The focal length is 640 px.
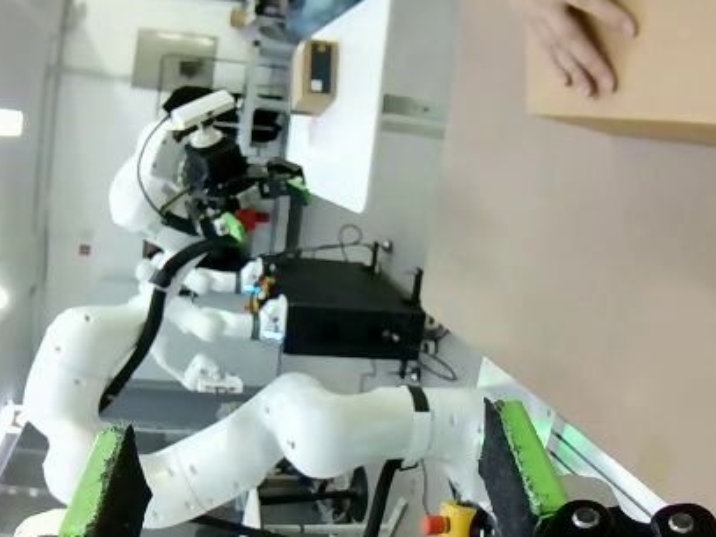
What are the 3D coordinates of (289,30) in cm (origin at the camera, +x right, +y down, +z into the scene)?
(-46.6, -170.5, 439.6)

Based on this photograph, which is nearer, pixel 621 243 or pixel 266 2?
pixel 621 243

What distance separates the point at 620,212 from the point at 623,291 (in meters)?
0.080

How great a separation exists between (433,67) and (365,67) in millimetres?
1408

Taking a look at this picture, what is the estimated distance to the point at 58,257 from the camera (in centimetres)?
500.5

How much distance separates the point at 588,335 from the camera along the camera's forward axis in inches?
25.43

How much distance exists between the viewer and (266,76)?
4630 mm

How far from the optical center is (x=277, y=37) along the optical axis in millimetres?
4511

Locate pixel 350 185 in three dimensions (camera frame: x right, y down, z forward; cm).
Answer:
(-1.7, -21.6, 167.7)

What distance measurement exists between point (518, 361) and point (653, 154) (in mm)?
312

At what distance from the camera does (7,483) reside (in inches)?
142.68

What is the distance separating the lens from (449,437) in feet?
2.968

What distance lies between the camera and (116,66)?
4714 mm

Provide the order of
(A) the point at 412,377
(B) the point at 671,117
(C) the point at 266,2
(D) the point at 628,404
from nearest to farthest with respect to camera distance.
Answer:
(B) the point at 671,117 → (D) the point at 628,404 → (A) the point at 412,377 → (C) the point at 266,2

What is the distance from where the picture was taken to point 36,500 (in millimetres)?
3571

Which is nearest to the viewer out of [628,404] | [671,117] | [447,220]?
[671,117]

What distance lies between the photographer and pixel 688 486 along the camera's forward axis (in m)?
0.478

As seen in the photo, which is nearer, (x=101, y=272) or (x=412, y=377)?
(x=412, y=377)

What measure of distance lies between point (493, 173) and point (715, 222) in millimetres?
414

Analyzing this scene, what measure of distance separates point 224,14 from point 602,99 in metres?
4.877

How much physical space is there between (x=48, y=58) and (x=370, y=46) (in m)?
3.921

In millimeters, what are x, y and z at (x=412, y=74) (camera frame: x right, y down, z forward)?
(291, -984, 3188)

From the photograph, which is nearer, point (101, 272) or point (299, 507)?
point (299, 507)
